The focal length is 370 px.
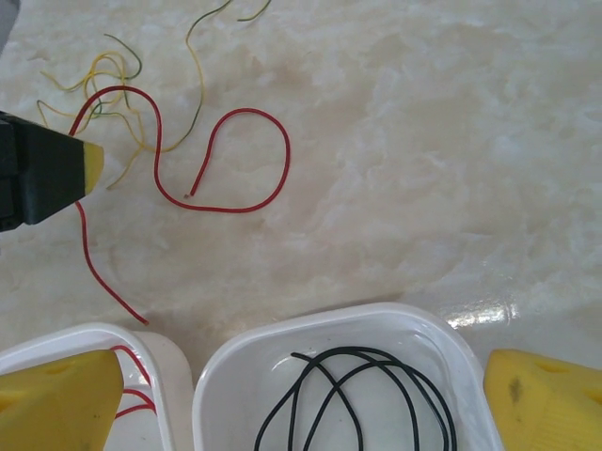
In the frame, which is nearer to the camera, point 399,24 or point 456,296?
point 456,296

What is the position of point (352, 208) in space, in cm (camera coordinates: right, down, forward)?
(3.9, -1.6, 28.6)

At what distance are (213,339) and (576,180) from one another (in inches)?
11.39

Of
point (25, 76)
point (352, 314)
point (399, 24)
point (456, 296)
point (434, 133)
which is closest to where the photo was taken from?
point (352, 314)

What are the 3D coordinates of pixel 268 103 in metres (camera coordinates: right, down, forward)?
(-0.028, -0.108, 0.318)

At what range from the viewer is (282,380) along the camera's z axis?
266 millimetres

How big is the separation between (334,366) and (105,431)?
19.3 centimetres

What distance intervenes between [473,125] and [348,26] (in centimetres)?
13.7

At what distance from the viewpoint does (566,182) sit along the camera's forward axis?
25.7 centimetres

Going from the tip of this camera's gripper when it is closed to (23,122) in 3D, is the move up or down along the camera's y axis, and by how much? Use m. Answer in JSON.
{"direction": "up", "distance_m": 0.092}

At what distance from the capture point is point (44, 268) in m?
0.332

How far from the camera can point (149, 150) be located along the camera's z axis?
1.094 ft

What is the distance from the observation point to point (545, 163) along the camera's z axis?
0.863 feet

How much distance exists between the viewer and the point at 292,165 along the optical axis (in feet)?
0.992

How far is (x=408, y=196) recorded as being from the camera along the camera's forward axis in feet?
0.914

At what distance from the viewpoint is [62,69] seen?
0.374 m

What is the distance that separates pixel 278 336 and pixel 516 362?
0.523 feet

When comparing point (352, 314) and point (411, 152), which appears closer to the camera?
point (352, 314)

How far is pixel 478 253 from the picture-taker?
261 mm

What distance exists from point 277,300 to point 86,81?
293 mm

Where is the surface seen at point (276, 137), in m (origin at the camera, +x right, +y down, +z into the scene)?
(-0.021, -0.077, 0.310)

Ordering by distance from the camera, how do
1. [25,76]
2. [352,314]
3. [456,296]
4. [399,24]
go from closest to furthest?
[352,314] → [456,296] → [399,24] → [25,76]

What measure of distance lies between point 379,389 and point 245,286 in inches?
4.84

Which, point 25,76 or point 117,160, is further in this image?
point 25,76

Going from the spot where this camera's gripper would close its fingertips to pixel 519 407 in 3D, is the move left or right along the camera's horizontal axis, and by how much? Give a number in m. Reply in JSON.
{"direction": "right", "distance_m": 0.048}

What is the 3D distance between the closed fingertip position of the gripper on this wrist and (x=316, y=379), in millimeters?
182

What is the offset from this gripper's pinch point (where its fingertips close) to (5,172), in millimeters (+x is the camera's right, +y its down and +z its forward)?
(-144, -63, 84)
